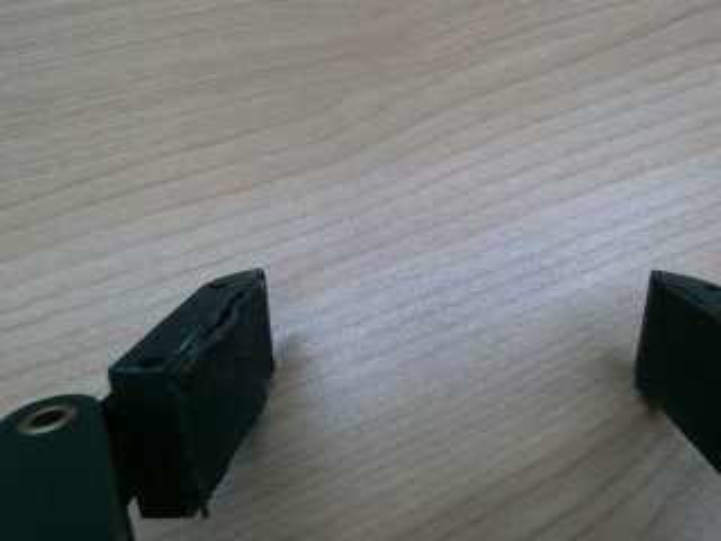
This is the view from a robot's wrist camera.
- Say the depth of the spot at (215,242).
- 12cm
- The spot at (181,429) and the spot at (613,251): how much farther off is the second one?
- 5cm
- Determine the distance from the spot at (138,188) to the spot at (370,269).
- 7cm
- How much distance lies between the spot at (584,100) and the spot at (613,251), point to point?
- 5cm
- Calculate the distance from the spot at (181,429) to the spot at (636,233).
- 11cm
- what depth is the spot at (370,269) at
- 11cm
